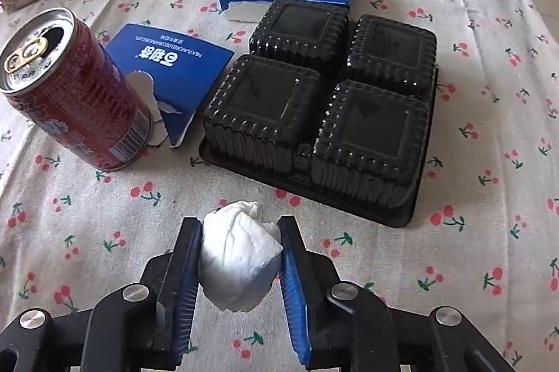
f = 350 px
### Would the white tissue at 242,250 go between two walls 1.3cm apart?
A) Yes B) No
B)

